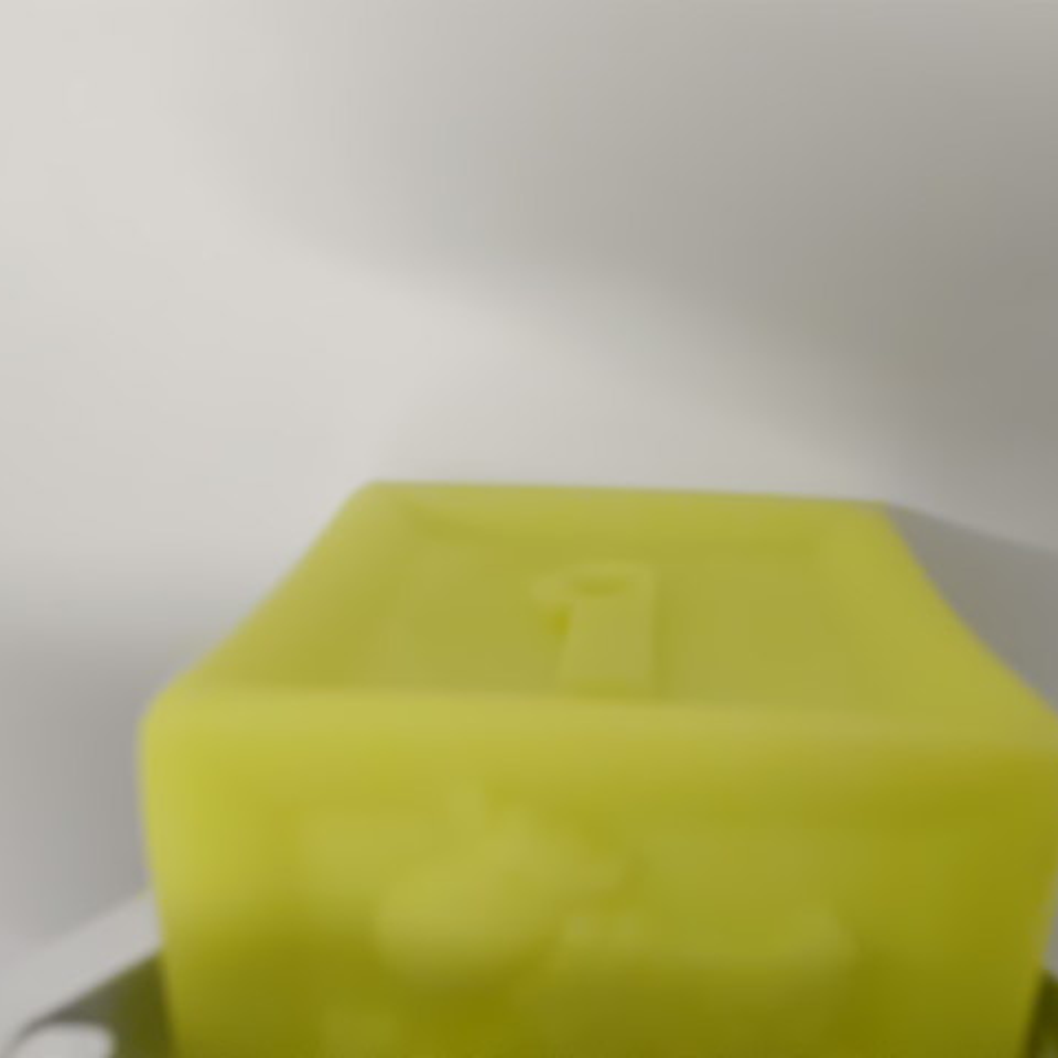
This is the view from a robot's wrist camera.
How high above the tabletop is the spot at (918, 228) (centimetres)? 0.0 centimetres
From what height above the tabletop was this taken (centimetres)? 11.4 centimetres
